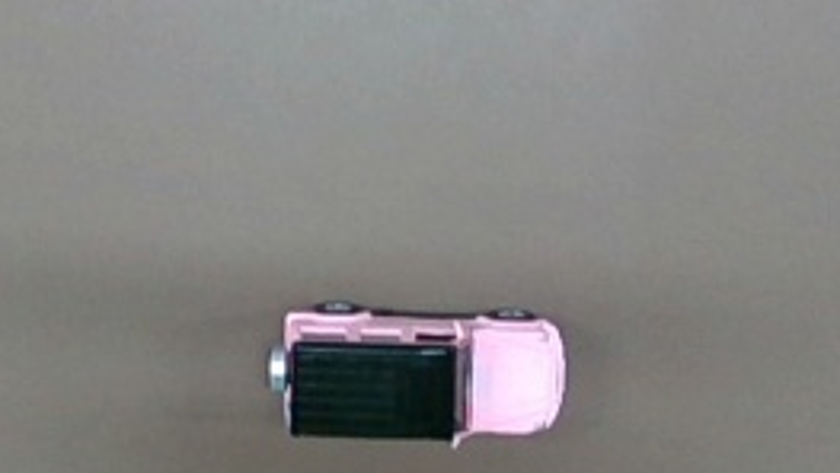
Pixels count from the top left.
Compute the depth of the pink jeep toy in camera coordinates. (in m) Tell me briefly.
Roughly 0.526 metres.

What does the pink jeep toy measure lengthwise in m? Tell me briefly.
It comes to about 0.130 metres.

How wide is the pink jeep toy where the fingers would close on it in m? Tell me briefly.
Around 0.052 metres across.

